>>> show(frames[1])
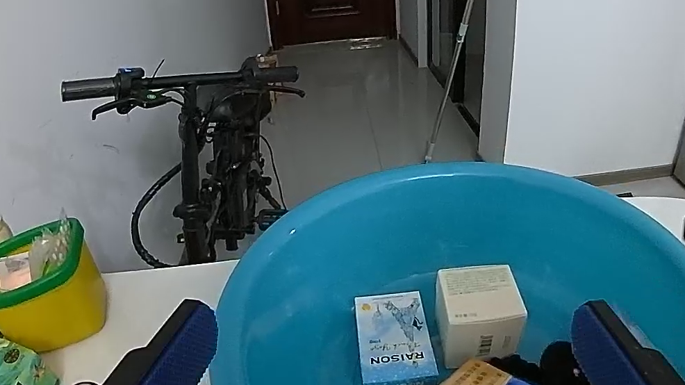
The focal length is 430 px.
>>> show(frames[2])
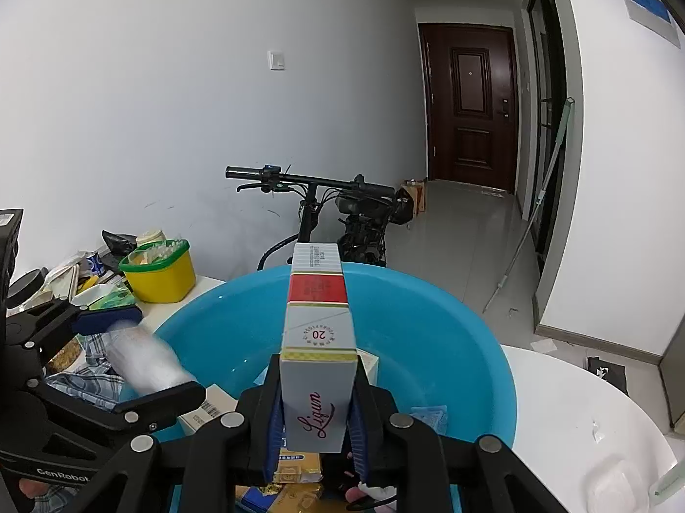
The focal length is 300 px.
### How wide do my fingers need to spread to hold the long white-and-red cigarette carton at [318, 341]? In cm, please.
2.2

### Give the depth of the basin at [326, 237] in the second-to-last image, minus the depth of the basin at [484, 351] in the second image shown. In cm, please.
11.9

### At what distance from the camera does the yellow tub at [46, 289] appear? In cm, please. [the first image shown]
27.1

